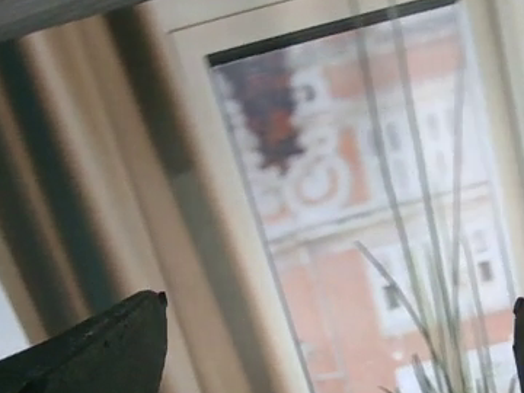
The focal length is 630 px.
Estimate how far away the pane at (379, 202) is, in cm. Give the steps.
Physical span ~ 15.0 cm
Edges: (333, 24), (421, 359)
Span in the image = sqrt((421 - 333)**2 + (359 - 24)**2) = 346 px
Depth = focal length * physical span / span in the image = 630 * 15.0 / 346 = 27.3 cm
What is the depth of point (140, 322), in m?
0.130
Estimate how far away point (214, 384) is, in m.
0.287
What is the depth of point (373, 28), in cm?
24.3
